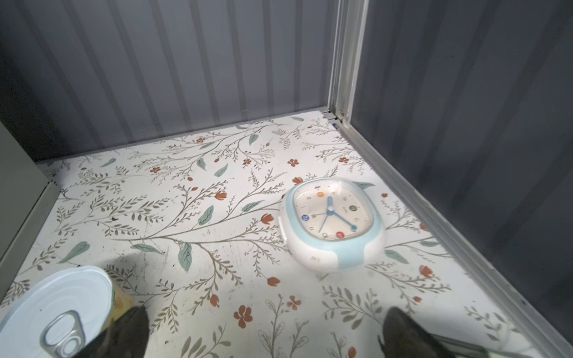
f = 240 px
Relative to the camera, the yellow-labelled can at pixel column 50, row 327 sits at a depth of 14.2 centimeters.
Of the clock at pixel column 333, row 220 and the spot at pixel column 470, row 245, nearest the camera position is the clock at pixel column 333, row 220.
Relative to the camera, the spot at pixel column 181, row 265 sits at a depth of 24.1 centimeters.
